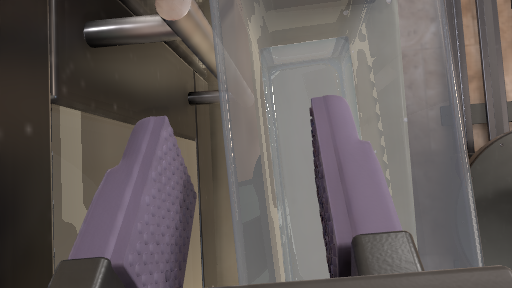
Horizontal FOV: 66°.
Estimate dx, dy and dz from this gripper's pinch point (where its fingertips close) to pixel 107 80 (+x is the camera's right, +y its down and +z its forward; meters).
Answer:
(-0.056, -0.028, 0.026)

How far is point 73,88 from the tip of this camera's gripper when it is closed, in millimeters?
62

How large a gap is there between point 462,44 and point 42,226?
4.145 feet

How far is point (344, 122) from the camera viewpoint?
105 millimetres

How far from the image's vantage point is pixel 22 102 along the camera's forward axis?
10.8cm

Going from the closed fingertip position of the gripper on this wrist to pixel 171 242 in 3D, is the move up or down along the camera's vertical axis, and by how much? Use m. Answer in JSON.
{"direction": "down", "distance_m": 0.025}

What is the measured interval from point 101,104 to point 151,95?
0.055m

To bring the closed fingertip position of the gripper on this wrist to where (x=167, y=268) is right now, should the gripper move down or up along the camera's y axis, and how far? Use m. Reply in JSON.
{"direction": "down", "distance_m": 0.031}

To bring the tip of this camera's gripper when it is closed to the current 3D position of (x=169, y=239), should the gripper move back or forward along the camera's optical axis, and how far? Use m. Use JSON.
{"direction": "back", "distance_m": 0.022}

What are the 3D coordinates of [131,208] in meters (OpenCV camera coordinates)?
(-0.029, 0.015, 0.094)

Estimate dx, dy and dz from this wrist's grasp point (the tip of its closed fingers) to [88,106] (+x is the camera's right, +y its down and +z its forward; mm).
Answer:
(-57, -16, 11)

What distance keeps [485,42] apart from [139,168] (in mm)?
1295

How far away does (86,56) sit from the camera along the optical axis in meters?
0.143

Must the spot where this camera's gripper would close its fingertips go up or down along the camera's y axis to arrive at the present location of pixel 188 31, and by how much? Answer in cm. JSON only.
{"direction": "up", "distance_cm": 4.0}

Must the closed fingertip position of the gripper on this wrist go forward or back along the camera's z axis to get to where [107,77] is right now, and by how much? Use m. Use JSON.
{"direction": "forward", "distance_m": 0.027}

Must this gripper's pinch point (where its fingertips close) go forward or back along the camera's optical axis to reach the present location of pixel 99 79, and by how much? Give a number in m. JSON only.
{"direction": "forward", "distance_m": 0.020}

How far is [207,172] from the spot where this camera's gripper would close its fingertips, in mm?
193

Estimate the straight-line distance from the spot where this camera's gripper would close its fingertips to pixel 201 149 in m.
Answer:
0.178

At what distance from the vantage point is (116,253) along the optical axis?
0.277 ft

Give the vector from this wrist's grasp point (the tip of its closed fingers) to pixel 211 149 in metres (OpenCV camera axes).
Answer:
(-0.037, 0.002, 0.224)
